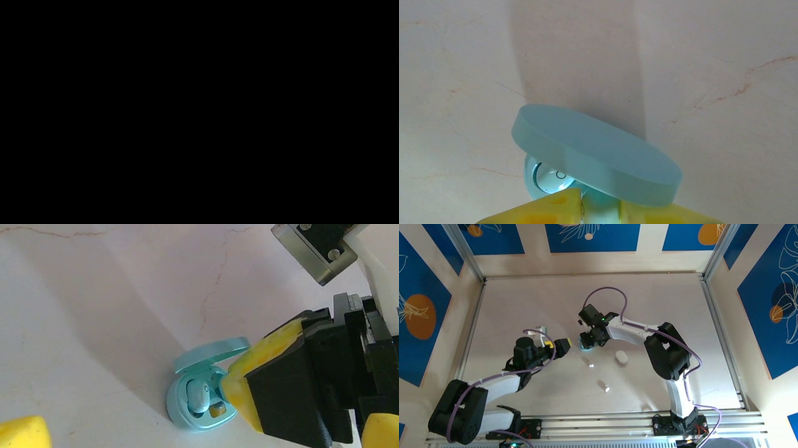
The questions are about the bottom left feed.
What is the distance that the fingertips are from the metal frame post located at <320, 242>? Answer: 10.3 centimeters
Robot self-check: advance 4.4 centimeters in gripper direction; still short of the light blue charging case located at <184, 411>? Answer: yes
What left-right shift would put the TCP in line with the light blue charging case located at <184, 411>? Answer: left 1.1 centimeters
